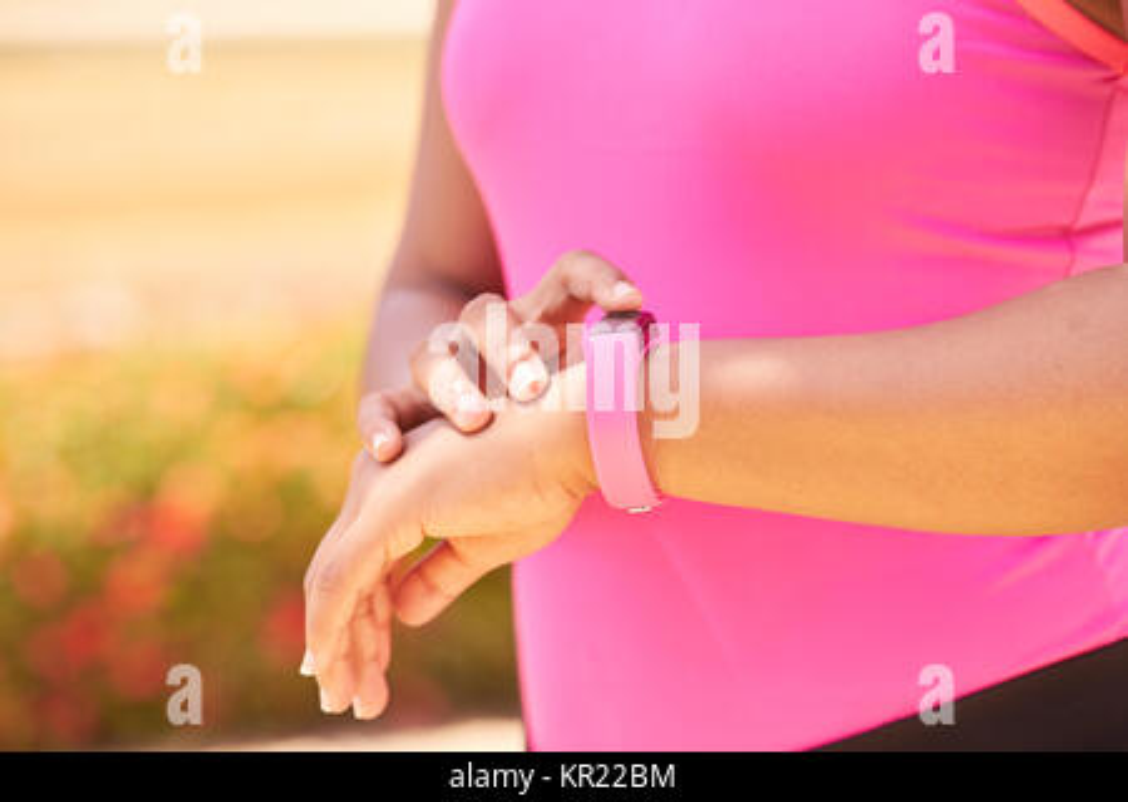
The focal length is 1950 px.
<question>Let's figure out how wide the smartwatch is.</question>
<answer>Approx. 1.7 cm</answer>
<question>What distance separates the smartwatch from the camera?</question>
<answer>Approx. 61.4 cm</answer>
